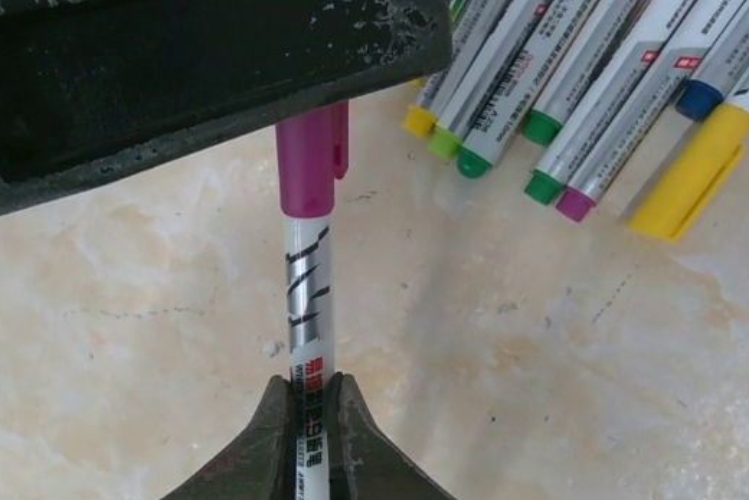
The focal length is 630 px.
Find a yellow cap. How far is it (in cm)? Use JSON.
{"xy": [677, 201], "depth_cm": 17.5}
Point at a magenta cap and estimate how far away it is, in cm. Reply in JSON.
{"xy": [311, 133], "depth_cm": 11.2}
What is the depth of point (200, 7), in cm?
8.9
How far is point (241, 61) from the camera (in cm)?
9.3
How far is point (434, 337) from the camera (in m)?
0.21
